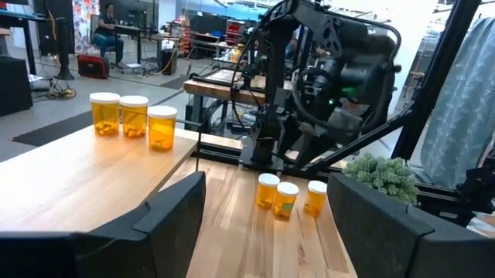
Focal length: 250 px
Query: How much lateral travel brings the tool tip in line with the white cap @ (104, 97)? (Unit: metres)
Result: 0.256 to the left
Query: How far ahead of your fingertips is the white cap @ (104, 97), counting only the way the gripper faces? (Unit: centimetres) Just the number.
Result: 32.2
